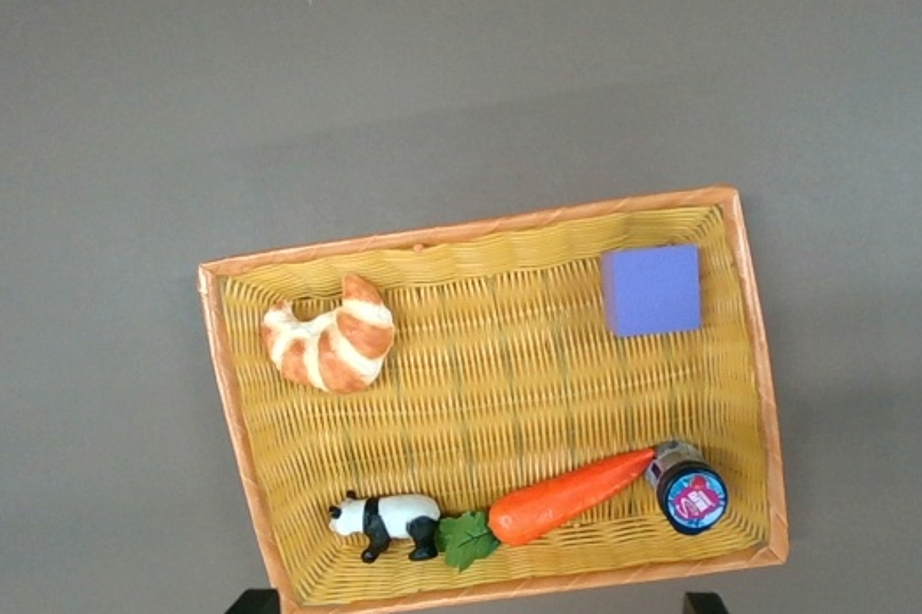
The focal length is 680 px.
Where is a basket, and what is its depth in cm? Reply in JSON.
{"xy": [505, 389], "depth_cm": 55.5}
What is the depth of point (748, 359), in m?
0.496
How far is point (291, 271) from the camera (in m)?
0.506
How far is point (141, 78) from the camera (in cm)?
53.2
